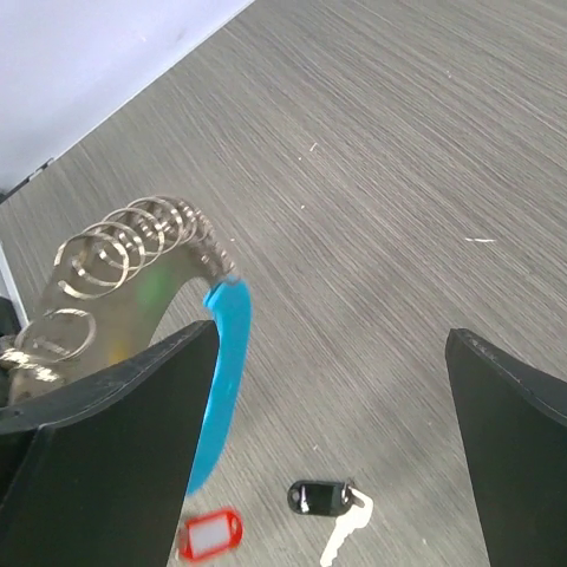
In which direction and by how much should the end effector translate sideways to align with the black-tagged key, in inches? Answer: 0.6 inches to the left
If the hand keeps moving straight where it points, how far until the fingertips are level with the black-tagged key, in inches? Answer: 0.4 inches
